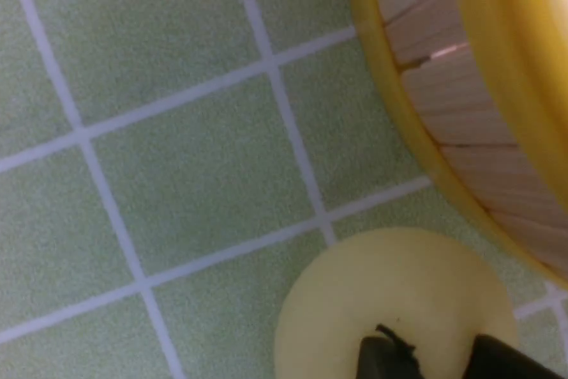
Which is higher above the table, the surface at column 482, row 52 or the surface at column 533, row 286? The surface at column 482, row 52.
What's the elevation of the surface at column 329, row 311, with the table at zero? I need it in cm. Approx. 2.6 cm.
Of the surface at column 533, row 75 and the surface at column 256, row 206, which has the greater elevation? The surface at column 533, row 75.
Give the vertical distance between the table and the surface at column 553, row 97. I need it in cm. Approx. 6.2 cm.
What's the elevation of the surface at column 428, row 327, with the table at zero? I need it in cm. Approx. 3.4 cm.
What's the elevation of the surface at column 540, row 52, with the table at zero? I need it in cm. Approx. 6.3 cm.
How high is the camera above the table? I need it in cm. Approx. 14.1 cm.
